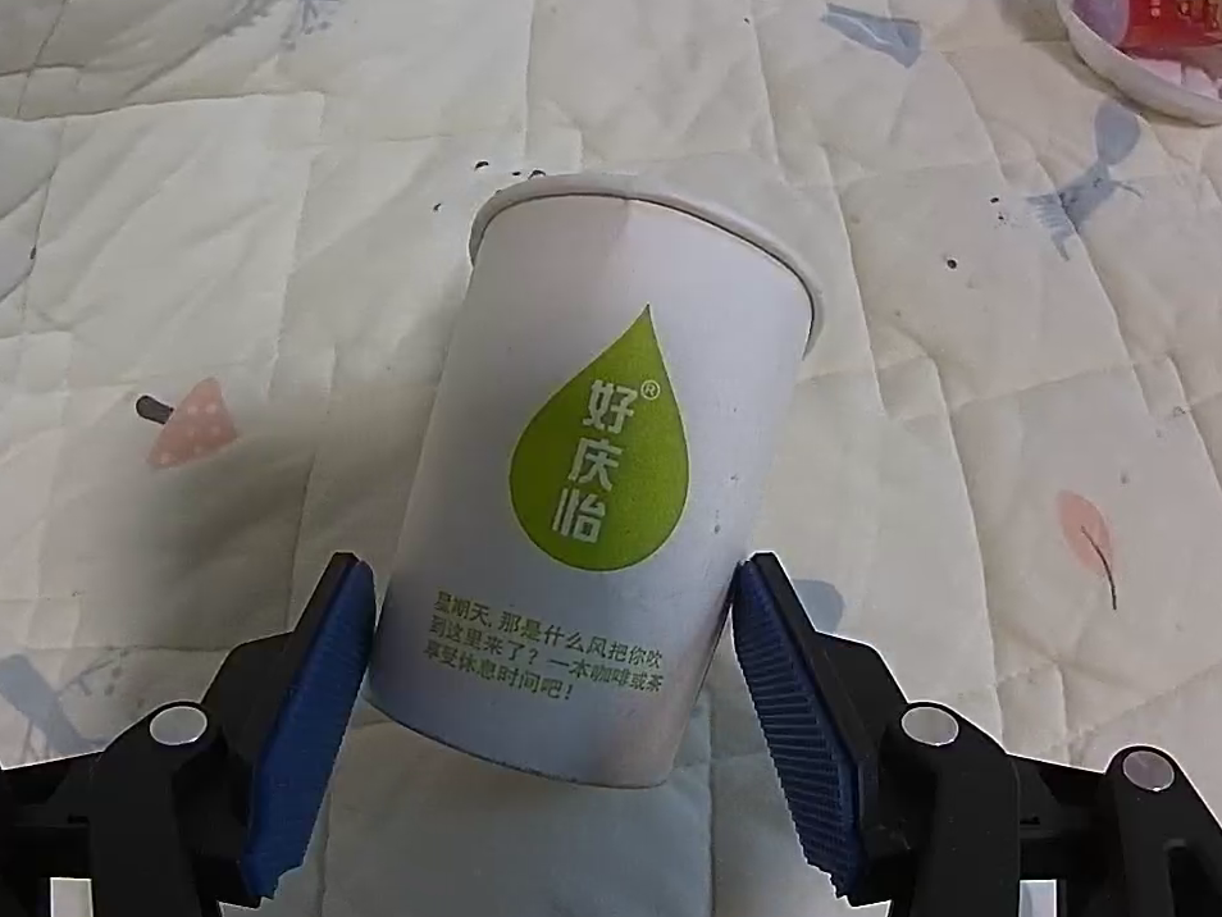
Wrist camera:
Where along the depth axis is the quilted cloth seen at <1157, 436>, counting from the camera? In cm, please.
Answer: 15.4
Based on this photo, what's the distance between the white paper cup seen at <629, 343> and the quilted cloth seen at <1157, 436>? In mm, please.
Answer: 150
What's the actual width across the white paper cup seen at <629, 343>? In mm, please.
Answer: 49
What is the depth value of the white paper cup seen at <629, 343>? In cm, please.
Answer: 10.1
